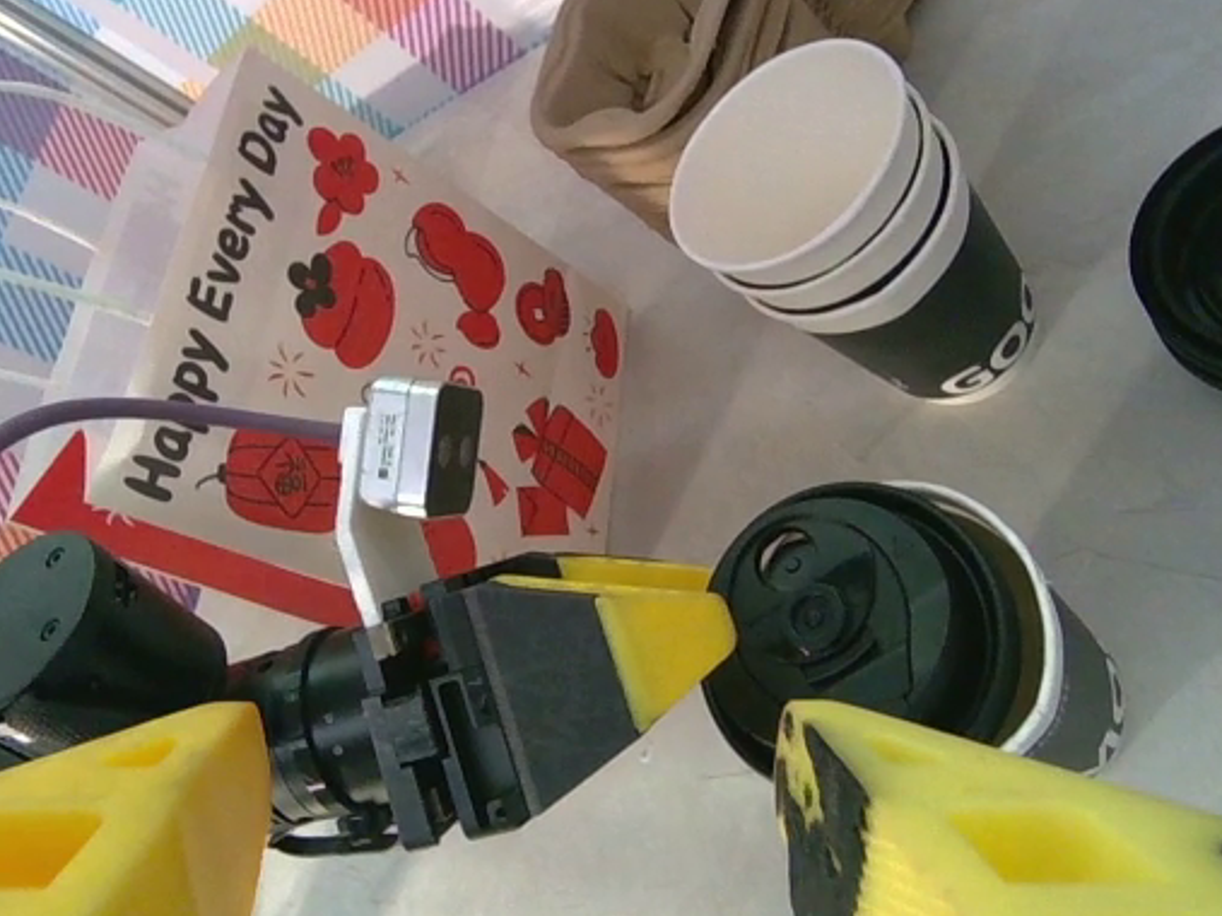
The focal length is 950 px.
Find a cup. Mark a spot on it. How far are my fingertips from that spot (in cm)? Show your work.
Where the fingertips would meet: at (519, 751), depth ≈ 9.3 cm
Cup: at (796, 167), depth ≈ 31.7 cm
Forward = object depth - fingertip depth = 31.7 - 9.3 = 22.4 cm
Right of the fingertips ≈ 9.6 cm
Down from the fingertips ≈ -11.1 cm
Distance = sqrt(forward^2 + right^2 + down^2) = sqrt(22.4^2 + 9.6^2 + (-11.1)^2) = 26.8 cm
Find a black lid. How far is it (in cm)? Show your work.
Position in the image: (1208, 235)
Edges: (1208, 136), (1208, 382)
Span in the image = 382 - 136 = 246 px
Physical span ≈ 7.9 cm
Depth = focal length * physical span / span in the image = 950 * 7.9 / 246 = 30.5 cm
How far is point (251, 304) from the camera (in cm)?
38.3
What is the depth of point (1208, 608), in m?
0.301
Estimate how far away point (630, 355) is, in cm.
54.8
